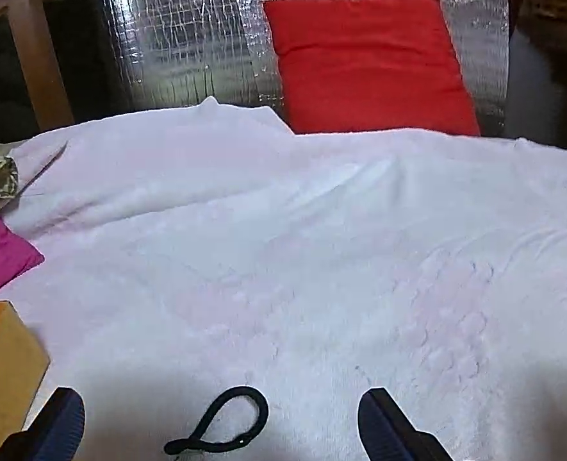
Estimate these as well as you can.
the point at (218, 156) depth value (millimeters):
511
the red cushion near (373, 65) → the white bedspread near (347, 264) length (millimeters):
553
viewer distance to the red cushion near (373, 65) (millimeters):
723
